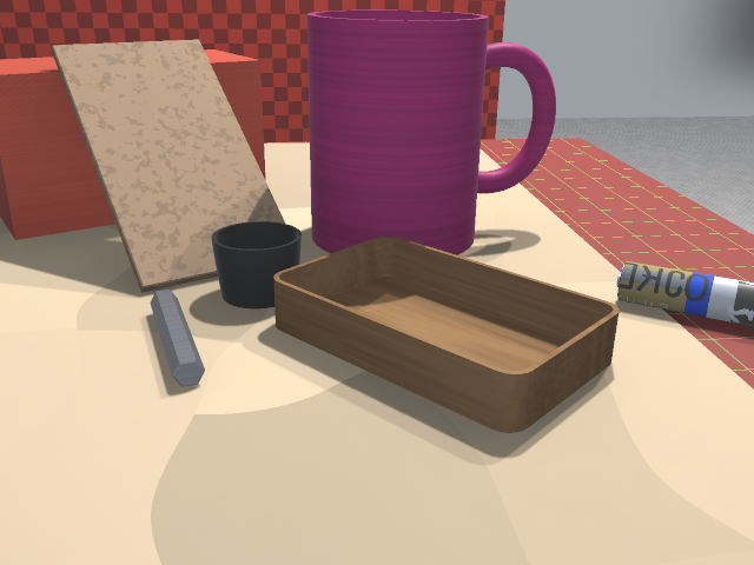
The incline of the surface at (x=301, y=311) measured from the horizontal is 90 degrees.
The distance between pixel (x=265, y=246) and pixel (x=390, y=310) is 0.056m.
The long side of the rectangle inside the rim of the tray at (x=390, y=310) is 0.092m.
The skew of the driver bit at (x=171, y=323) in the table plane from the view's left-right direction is 68 degrees.
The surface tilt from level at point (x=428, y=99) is 90 degrees.
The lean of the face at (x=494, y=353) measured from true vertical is 90 degrees.
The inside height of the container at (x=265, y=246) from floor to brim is 0.020m.
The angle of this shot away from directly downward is 67 degrees.
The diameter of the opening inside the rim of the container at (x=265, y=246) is 0.029m.
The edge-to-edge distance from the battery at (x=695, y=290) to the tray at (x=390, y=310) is 0.035m.
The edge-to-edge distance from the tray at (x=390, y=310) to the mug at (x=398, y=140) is 0.016m.
